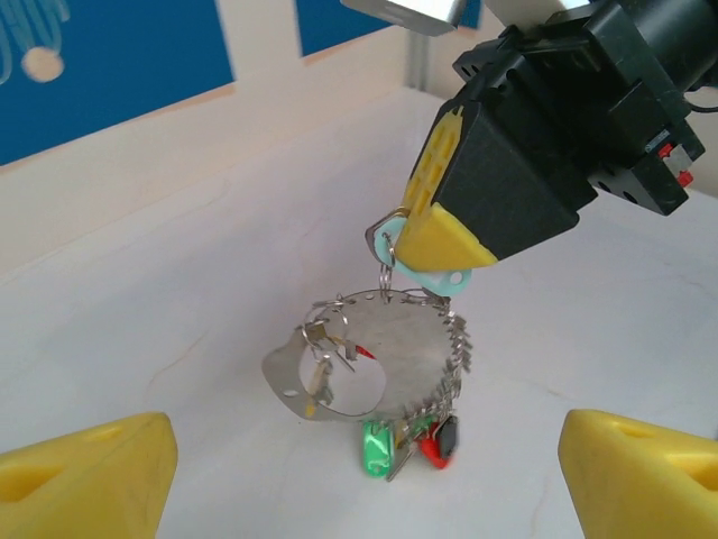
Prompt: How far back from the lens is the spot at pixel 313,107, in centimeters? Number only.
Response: 78.5

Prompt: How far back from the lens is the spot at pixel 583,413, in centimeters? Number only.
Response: 8.6

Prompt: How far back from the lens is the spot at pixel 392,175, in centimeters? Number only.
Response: 68.8

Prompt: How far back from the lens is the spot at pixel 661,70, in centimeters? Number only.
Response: 12.3

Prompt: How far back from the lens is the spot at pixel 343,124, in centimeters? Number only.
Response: 81.3

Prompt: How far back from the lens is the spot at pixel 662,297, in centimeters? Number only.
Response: 49.2

